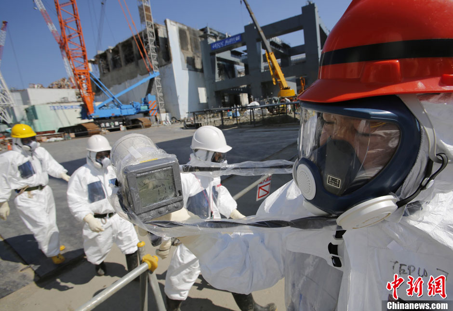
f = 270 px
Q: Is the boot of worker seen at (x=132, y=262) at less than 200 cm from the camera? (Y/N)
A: N
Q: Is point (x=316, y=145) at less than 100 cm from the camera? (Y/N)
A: N
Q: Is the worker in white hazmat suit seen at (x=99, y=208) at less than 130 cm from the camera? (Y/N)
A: N
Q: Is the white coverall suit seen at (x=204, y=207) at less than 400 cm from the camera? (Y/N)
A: Y
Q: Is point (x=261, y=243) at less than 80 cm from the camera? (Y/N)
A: N
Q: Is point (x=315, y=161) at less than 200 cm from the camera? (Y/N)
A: Y
